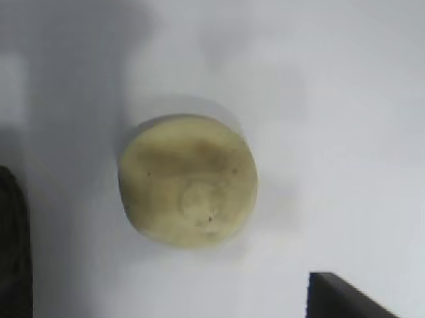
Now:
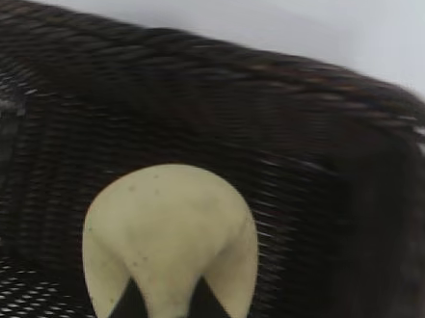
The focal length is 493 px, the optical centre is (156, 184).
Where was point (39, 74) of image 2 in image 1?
out of view
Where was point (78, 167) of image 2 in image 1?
out of view
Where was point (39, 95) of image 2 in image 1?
out of view
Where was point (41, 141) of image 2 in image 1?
out of view
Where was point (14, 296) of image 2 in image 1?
out of view
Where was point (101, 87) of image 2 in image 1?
out of view
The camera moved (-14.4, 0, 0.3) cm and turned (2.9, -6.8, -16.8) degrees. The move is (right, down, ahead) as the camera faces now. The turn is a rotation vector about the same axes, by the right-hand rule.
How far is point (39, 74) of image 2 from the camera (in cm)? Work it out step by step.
Match in image 1: out of view, so can't triangulate
Depth: about 34.1 cm
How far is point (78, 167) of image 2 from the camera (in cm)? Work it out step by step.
Match in image 1: out of view, so can't triangulate
Depth: about 34.7 cm
